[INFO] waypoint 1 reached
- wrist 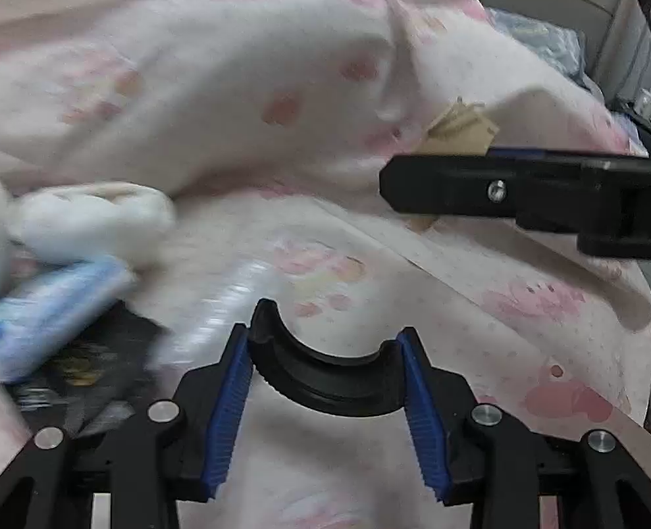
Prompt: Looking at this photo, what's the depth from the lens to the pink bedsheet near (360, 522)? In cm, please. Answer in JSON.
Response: {"result_cm": 12.1}

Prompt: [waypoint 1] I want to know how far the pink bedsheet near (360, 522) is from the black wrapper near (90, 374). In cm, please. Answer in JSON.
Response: {"result_cm": 10.7}

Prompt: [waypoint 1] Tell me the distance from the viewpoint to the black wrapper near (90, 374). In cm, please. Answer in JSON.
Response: {"result_cm": 12.2}

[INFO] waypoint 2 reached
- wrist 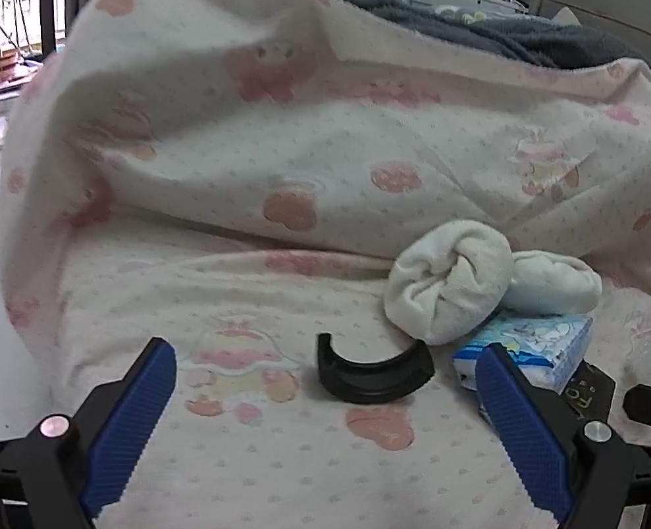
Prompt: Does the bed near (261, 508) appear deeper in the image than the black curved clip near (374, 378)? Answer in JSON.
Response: {"result": false}

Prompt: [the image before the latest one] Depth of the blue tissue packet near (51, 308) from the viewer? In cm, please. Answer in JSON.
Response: {"result_cm": 12.2}

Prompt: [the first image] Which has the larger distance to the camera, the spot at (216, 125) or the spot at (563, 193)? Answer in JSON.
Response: {"result": "spot at (216, 125)"}

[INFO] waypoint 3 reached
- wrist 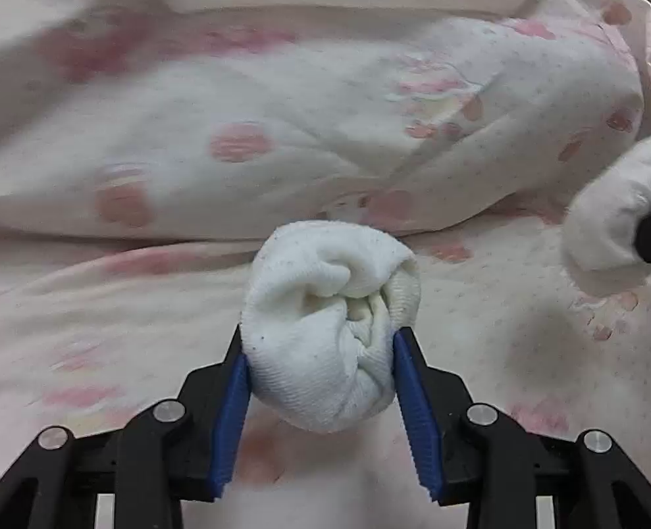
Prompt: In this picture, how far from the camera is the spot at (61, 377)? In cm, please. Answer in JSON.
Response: {"result_cm": 13.9}

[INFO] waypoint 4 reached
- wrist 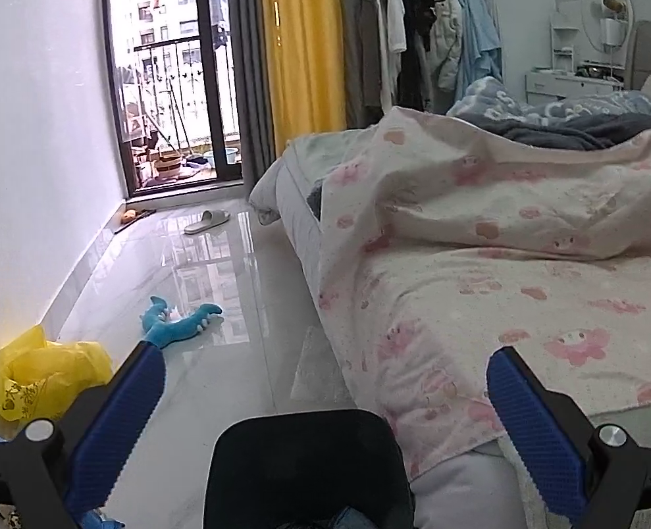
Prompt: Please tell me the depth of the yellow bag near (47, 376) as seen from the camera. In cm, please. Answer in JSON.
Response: {"result_cm": 74.7}

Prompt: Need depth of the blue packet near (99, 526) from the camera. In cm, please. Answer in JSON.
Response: {"result_cm": 52.5}

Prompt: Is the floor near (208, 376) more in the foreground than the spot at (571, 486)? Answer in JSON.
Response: {"result": false}

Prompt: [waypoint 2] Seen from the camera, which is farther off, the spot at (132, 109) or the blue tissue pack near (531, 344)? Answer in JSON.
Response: {"result": "spot at (132, 109)"}

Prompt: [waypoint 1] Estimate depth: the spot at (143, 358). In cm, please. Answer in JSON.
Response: {"result_cm": 13.7}

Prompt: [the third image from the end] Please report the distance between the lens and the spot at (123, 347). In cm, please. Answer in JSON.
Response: {"result_cm": 18.2}

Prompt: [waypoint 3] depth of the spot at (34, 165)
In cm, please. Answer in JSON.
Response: {"result_cm": 16.4}

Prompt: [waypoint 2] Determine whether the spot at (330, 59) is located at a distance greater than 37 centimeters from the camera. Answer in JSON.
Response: {"result": false}

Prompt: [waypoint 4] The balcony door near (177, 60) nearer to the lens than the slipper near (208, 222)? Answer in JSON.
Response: {"result": false}

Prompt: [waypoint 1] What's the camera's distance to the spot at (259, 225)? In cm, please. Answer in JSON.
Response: {"result_cm": 23.5}

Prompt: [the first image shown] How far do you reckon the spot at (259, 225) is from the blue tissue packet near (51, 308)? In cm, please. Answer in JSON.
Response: {"result_cm": 13.5}

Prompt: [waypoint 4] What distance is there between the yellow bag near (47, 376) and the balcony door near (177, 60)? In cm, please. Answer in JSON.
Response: {"result_cm": 274.0}

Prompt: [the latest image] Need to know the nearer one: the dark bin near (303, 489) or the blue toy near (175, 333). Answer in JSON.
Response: {"result": "dark bin"}

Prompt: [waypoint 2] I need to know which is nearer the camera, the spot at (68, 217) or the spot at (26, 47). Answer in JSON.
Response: {"result": "spot at (68, 217)"}

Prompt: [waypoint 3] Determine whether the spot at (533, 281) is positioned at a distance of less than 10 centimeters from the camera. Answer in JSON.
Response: {"result": false}

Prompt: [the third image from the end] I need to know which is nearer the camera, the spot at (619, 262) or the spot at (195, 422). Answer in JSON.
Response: {"result": "spot at (195, 422)"}

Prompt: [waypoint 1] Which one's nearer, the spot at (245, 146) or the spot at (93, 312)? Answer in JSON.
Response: {"result": "spot at (93, 312)"}

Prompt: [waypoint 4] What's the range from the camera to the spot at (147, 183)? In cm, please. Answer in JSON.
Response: {"result_cm": 259.4}

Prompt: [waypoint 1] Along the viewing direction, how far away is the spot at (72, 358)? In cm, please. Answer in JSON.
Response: {"result_cm": 12.4}

